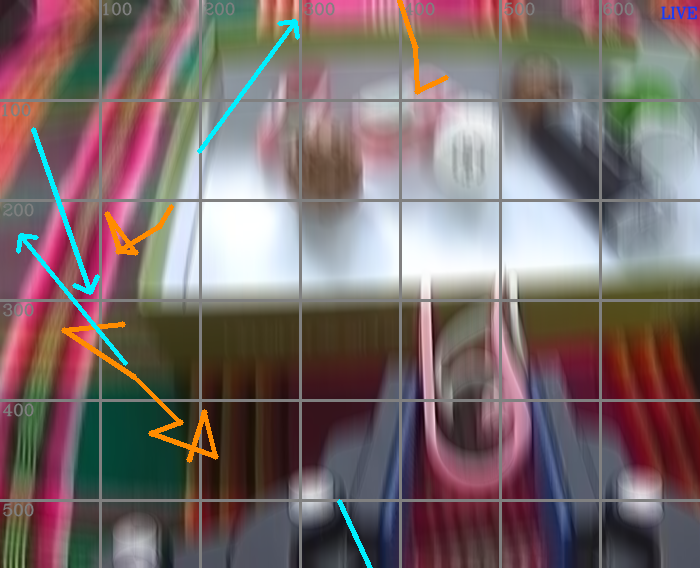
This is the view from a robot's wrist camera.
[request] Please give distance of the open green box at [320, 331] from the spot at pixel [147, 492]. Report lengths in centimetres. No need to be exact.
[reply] 7 centimetres
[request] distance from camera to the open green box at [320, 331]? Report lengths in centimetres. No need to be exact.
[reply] 16 centimetres
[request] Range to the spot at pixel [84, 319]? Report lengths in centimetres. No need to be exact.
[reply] 19 centimetres
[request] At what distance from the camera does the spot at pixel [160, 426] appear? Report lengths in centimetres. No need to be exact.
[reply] 17 centimetres
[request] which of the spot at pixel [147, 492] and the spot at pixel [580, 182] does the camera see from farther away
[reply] the spot at pixel [580, 182]
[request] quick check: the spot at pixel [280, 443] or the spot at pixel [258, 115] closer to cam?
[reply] the spot at pixel [280, 443]
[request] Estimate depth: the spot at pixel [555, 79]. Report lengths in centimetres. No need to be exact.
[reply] 23 centimetres
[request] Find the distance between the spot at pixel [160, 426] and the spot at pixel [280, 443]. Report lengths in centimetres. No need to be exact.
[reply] 4 centimetres
